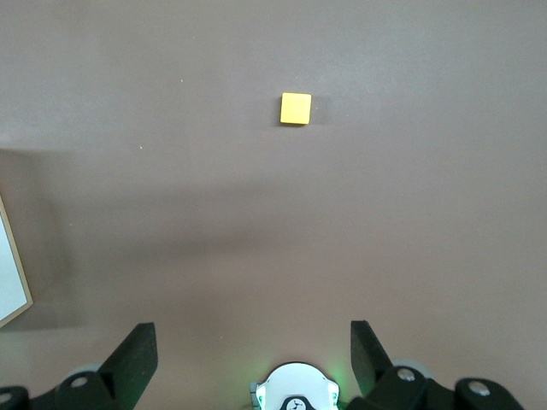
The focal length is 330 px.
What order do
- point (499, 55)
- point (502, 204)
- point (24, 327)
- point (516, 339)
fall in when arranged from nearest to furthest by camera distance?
point (499, 55) → point (502, 204) → point (516, 339) → point (24, 327)

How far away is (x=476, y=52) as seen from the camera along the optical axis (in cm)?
58.0

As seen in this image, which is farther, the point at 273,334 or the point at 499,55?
the point at 273,334

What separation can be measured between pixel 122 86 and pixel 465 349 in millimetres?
897

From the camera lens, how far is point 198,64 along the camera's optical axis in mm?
604

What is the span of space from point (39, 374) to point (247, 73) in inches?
33.42

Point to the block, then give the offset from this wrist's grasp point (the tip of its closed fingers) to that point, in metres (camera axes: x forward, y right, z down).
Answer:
(297, 108), offset (0.429, 0.049, -0.235)

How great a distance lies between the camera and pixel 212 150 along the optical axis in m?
0.641

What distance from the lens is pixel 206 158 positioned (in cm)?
64.5

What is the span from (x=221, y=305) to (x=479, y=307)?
0.552 metres

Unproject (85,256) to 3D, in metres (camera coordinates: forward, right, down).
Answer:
(0.707, -0.409, 0.109)

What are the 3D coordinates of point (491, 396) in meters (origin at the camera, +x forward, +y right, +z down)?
(0.092, 0.060, 0.053)

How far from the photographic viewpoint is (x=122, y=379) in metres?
0.116

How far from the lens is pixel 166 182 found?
0.660 meters

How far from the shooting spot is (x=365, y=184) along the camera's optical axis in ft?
2.117

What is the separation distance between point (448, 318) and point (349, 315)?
0.691ft

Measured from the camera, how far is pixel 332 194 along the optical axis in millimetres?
652

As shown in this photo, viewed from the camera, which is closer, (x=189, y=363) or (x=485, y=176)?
(x=485, y=176)
